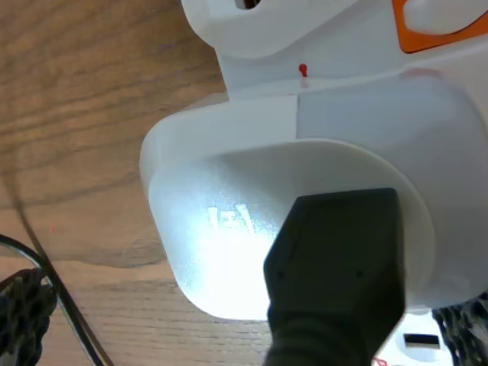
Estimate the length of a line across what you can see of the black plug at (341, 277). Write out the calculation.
Real size: about 1.6 cm
Opposite edges: (265, 278), (403, 277)
Size in the image = sqrt((403 - 265)^2 + (278 - 277)^2) = 138 px
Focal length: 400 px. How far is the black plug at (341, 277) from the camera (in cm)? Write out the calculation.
Depth = focal length * real size / size in the image = 400 * 1.6 / 138 = 4.6 cm
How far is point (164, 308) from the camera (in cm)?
17.8
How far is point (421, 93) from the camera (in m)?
0.065
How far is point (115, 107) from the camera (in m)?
0.150
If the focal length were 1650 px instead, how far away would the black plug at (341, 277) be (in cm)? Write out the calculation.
Depth = focal length * real size / size in the image = 1650 * 1.6 / 138 = 19.1 cm
